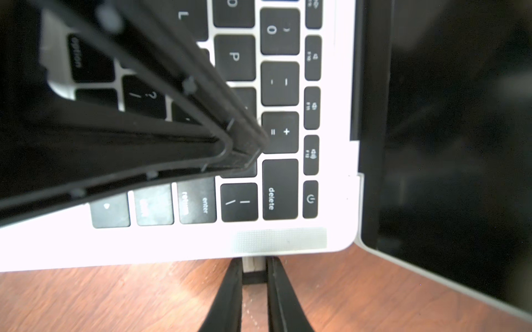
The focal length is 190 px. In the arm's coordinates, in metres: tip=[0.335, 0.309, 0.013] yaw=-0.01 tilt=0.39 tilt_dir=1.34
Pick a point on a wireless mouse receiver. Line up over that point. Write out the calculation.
Wireless mouse receiver: pixel (253, 271)
Spot straight below the gripper: (261, 270)
Offset right in the picture ≈ -0.003 m
Offset up in the picture ≈ 0.001 m
Picture right, in the arm's axes = (cos(yaw), sin(yaw)) = (cos(-0.01), sin(-0.01)) = (1.000, -0.010)
Picture up, in the arm's axes = (-sin(yaw), cos(yaw)) = (0.010, 1.000)
Move = offset right × picture right + offset up × picture up = -0.003 × (1.000, -0.010) + 0.001 × (0.010, 1.000) = (-0.003, 0.001) m
Target = tip + move = (0.335, 0.309) + (-0.003, 0.001) = (0.332, 0.310) m
Distance to move = √((-0.003)² + 0.001²) = 0.003 m
Lined up already (within 0.02 m)? 0.003 < 0.02, so yes
